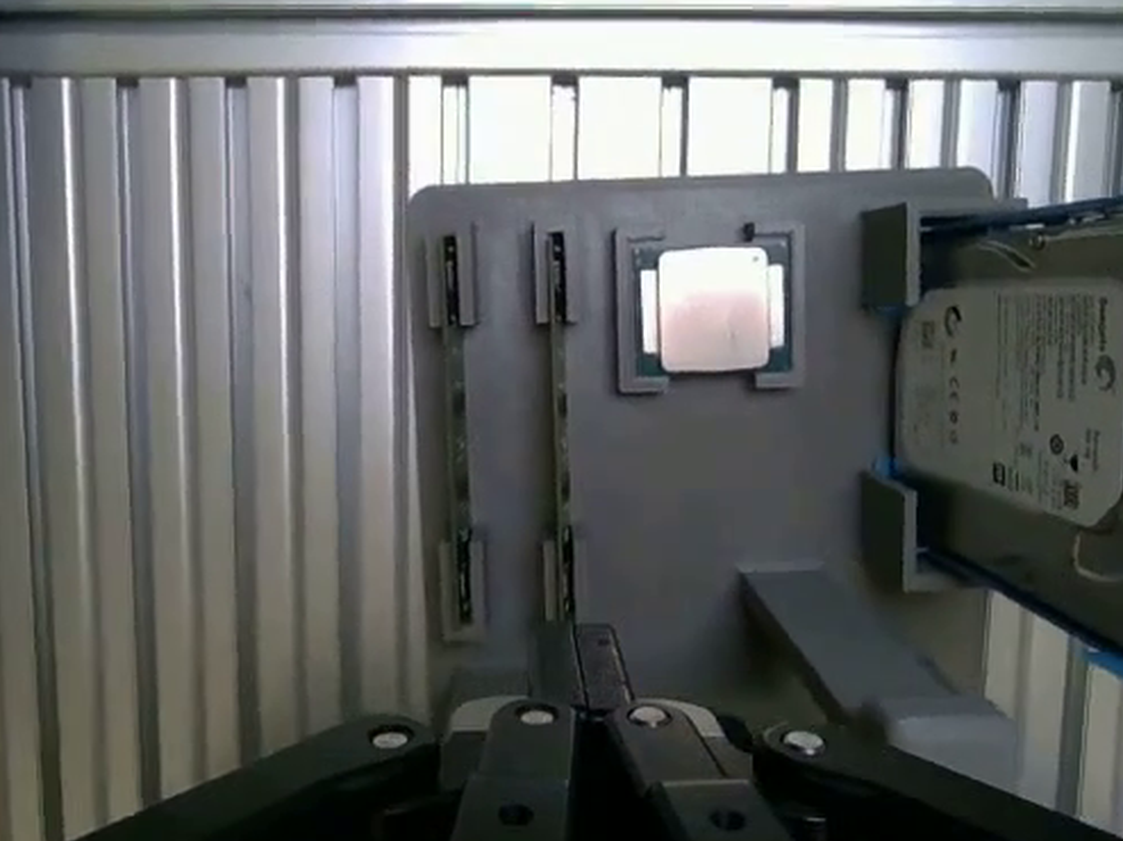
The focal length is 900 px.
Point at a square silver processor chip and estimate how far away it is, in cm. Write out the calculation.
Position in the image: (712, 289)
Opposite edges: (710, 248), (716, 370)
Size in pixels = sqrt((716 - 710)^2 + (370 - 248)^2) = 122 px
True size: about 4.2 cm
Distance = focal length * true size / size in pixels = 900 * 4.2 / 122 = 31.0 cm
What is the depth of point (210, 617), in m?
0.34
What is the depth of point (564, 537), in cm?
31.5
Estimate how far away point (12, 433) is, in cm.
33.9
